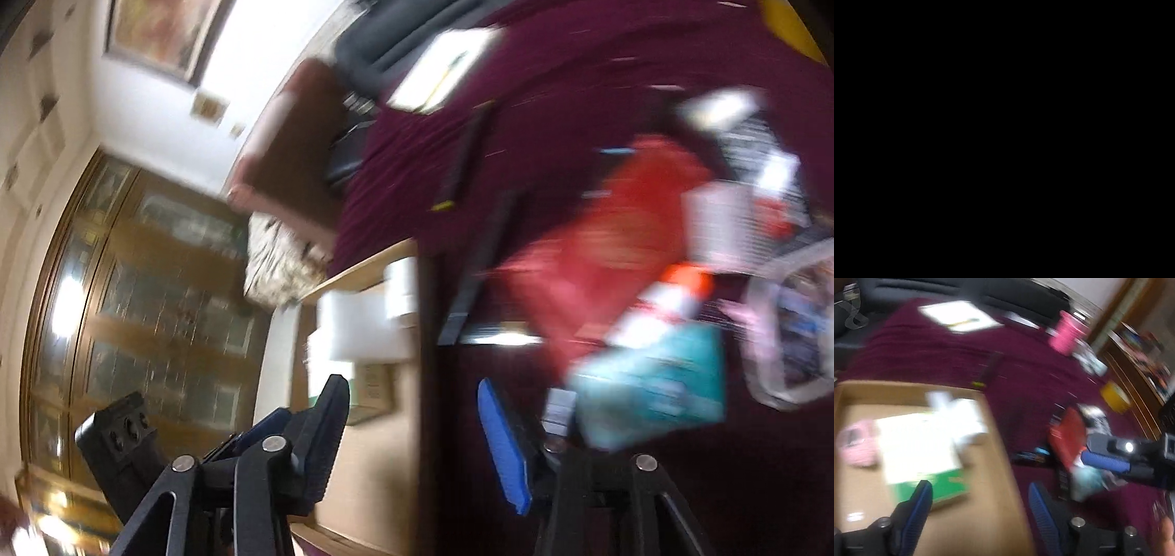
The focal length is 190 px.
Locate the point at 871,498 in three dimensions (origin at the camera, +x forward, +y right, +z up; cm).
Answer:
(15.2, -13.8, -8.4)

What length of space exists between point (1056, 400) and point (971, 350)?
0.23 metres

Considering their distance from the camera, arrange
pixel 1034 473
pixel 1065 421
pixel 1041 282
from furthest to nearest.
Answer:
pixel 1041 282 → pixel 1065 421 → pixel 1034 473

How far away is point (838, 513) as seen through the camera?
0.12m

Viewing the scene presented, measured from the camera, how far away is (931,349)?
14.23 inches

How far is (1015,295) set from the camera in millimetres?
1300

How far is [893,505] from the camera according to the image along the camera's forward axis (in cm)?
16.0

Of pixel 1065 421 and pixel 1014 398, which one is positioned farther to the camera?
pixel 1014 398

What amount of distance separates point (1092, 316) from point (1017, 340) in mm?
1714

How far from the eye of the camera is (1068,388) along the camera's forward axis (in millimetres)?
503

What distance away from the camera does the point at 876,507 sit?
0.490 feet

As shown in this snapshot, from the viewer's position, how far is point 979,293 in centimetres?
120.9

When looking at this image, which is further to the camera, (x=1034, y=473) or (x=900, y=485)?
(x=1034, y=473)

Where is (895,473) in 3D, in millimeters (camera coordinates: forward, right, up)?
(147, -98, -51)

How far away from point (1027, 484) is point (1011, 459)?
4.3 cm

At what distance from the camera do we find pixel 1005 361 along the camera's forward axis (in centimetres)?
44.8

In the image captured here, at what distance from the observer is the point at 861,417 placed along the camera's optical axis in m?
0.20

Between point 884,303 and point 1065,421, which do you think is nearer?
point 1065,421

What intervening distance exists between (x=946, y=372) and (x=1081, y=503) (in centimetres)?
33.5

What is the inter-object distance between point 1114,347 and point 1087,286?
2.382 feet

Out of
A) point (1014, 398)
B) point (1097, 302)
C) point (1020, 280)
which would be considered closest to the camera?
point (1014, 398)

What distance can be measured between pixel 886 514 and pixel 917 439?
0.287ft

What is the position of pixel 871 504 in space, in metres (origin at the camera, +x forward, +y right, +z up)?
(0.148, -0.136, -0.089)
